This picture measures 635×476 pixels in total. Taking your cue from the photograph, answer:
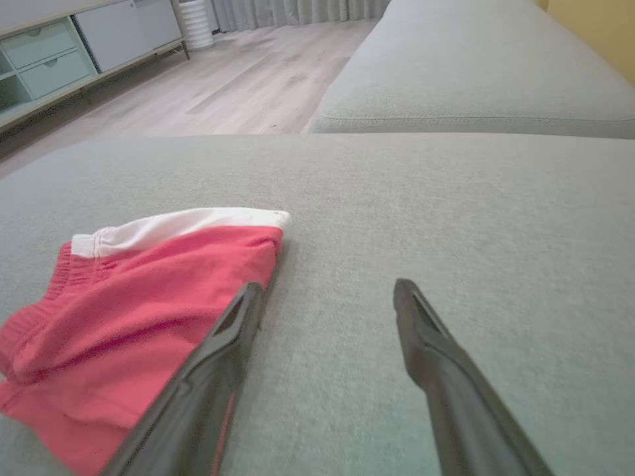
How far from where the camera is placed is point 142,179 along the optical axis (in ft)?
1.238

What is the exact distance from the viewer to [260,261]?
0.207 meters

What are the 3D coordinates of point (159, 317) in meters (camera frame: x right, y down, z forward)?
(-0.083, 0.042, 0.169)

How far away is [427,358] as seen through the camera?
0.246 ft

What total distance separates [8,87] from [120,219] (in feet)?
7.004

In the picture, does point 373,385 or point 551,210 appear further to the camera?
point 551,210

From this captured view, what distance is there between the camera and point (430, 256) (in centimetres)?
22.3

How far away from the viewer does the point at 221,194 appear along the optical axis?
32.2 centimetres

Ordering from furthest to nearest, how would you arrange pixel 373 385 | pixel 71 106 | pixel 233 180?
pixel 71 106 → pixel 233 180 → pixel 373 385

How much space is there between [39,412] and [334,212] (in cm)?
22.9

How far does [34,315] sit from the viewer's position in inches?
6.55

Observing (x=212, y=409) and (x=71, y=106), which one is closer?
(x=212, y=409)

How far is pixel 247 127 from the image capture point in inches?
59.81

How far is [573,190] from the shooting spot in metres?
0.264

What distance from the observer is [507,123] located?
495 millimetres

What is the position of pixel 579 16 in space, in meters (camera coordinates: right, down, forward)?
(0.702, -0.596, 0.870)

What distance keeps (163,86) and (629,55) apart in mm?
2435

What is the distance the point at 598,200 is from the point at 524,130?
11.42 inches

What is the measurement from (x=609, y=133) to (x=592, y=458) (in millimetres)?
516

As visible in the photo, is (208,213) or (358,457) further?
(208,213)

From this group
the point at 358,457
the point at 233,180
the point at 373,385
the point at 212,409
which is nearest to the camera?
the point at 212,409

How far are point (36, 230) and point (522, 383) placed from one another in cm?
43.7

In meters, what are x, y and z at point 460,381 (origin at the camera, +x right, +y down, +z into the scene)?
(0.031, 0.031, 0.067)
